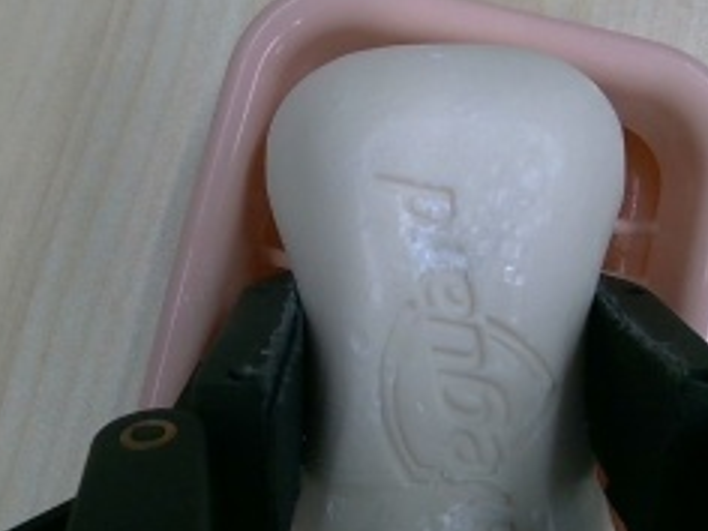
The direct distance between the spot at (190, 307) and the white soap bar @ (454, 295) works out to 4.8 cm.
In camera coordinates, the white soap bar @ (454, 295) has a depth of 7.1 cm.
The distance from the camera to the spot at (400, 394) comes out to 7.1 cm.
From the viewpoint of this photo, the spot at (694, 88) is 9.9 cm away.
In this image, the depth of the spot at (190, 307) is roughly 10.3 cm.
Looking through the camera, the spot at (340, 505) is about 7.2 cm away.
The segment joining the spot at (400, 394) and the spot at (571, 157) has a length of 3.4 cm.
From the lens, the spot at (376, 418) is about 7.1 cm away.
